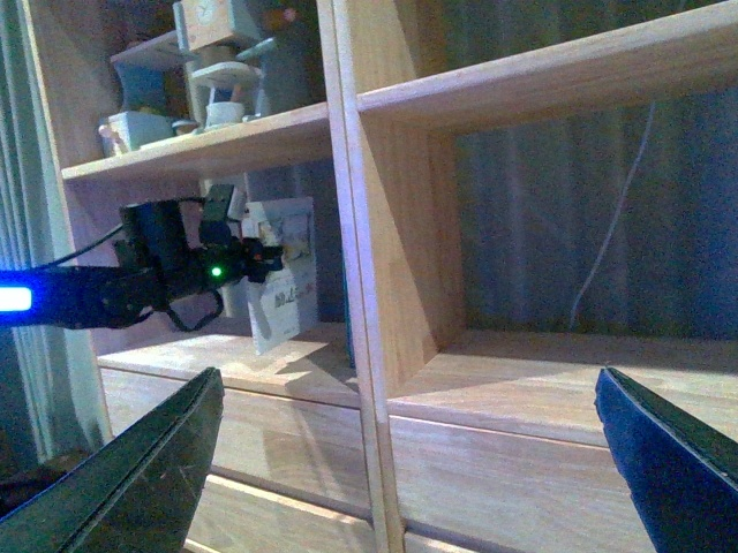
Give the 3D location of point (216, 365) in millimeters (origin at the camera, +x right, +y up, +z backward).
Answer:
(-234, -129, -702)

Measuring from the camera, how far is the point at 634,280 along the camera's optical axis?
720 mm

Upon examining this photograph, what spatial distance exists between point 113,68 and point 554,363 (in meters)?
0.884

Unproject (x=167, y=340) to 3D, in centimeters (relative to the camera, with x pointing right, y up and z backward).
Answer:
(-38.7, -11.4, -88.0)

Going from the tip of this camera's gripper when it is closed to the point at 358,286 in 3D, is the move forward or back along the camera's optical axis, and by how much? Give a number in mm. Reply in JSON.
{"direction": "forward", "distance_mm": 406}

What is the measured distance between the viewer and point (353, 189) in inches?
19.24

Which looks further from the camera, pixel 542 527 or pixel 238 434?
pixel 238 434

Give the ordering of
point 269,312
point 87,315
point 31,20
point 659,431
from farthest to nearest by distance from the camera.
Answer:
point 31,20 → point 269,312 → point 87,315 → point 659,431

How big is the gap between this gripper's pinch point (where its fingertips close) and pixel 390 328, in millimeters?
430

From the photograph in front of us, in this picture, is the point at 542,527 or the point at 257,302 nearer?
the point at 542,527

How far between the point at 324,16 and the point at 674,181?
55.0 cm

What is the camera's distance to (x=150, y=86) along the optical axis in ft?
2.802

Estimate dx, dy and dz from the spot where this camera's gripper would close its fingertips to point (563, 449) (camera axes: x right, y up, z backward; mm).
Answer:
(173, -134, -323)

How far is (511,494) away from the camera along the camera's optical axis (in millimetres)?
458

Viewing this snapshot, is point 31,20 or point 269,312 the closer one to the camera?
point 269,312

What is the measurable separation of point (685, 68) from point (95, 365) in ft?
3.056

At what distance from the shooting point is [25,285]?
1.233 feet

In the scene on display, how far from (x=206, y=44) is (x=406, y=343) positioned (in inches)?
19.42

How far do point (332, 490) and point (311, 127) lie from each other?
44.8 centimetres

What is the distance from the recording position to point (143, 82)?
84.4cm

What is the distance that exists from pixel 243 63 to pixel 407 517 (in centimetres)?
62.1

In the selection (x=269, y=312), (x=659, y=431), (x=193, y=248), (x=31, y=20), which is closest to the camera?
(x=659, y=431)

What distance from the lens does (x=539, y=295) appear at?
0.799 meters

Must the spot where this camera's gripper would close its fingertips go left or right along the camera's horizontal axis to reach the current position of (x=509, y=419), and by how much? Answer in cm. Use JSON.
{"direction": "right", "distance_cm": 13.0}

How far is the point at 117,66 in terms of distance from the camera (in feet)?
2.657

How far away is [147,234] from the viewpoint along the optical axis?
458mm

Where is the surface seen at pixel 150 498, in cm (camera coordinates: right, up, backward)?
(-3.5, -3.5, -7.3)
